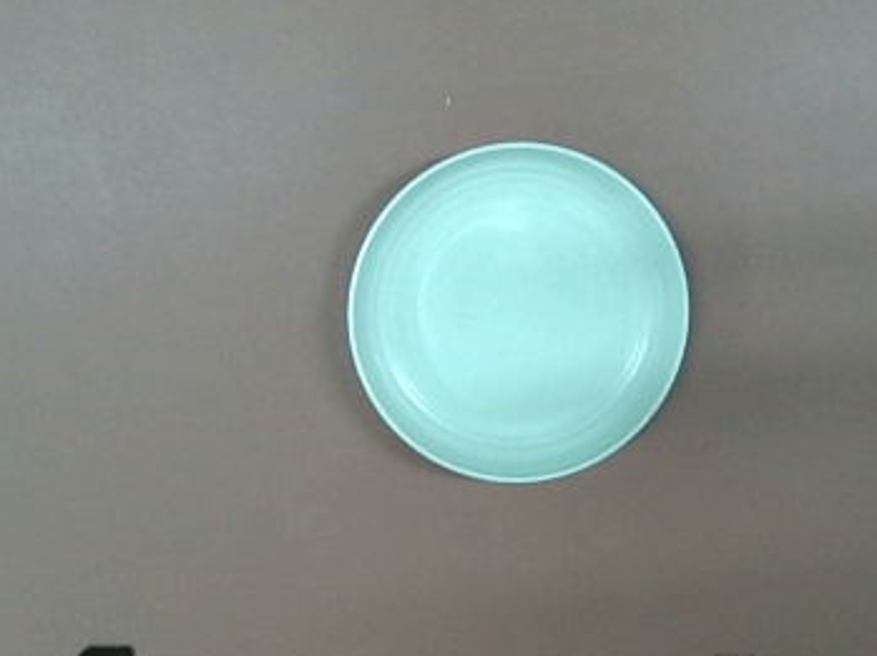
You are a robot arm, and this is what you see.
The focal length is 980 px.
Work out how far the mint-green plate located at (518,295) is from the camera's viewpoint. 529 millimeters
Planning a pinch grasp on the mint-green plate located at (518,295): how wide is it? 178 millimeters
